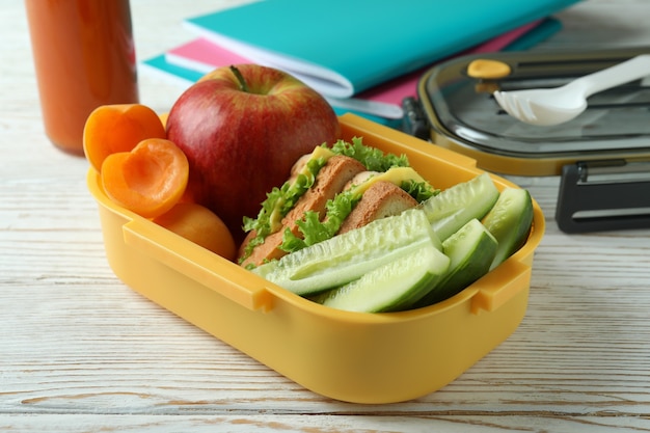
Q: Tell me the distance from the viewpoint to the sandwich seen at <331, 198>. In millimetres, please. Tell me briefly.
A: About 591 millimetres.
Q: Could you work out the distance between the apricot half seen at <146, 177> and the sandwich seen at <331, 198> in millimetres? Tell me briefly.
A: Straight line: 95 millimetres.
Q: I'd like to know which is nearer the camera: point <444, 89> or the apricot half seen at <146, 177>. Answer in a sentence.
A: The apricot half seen at <146, 177> sits closer.
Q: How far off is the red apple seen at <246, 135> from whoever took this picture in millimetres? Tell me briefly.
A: 625 millimetres.
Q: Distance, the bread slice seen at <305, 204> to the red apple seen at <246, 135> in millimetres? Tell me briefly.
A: Somewhere around 55 millimetres.
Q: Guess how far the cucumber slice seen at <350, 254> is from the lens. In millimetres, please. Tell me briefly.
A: 547 millimetres or so.
